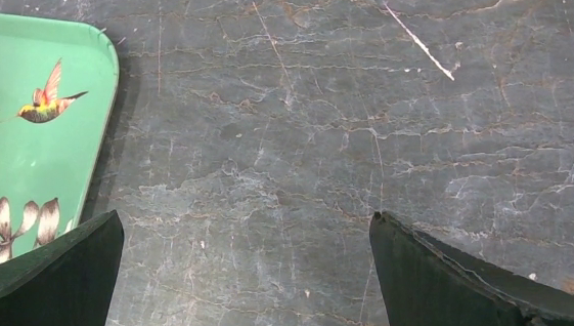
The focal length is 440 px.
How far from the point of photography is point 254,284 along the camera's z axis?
0.27m

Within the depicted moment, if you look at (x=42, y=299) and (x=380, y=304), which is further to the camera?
(x=380, y=304)

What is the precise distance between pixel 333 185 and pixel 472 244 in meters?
0.09

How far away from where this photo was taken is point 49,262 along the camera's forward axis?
0.305 feet

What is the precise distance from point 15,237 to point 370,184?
0.25 meters

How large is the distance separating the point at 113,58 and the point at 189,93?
2.31 inches

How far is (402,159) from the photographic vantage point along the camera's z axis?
0.27 meters

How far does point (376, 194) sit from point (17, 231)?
248 mm

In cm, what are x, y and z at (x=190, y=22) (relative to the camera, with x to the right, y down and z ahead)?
(-7.0, -10.2, 31.8)

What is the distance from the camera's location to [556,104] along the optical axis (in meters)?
0.27

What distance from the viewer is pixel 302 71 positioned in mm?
296

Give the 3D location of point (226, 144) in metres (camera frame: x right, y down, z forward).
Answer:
(-0.041, -0.013, 0.293)

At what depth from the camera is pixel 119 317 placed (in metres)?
0.28

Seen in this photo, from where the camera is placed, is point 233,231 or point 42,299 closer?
point 42,299

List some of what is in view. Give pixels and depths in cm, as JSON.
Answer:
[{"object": "slate tabletop", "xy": [329, 108], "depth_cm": 28.8}]

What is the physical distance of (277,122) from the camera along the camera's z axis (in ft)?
0.95

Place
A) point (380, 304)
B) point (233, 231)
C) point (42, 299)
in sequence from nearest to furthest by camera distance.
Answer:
point (42, 299)
point (380, 304)
point (233, 231)

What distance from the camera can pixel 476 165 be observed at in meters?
0.27
